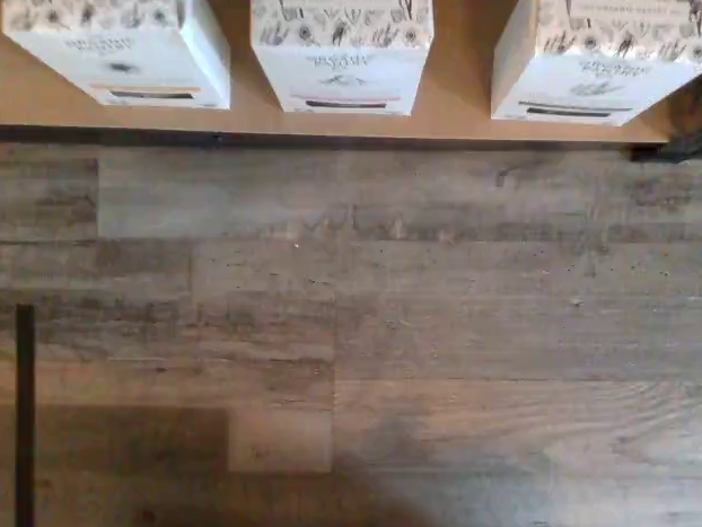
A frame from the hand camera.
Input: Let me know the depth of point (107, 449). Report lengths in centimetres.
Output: ~69.5 cm
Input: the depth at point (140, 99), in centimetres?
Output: ~61.7 cm
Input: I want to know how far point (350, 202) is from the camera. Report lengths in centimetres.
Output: ~70.8 cm
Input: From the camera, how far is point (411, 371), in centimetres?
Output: ~69.5 cm
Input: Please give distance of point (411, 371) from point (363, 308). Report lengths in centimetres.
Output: ~8.1 cm
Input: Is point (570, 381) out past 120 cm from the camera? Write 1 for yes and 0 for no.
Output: 0
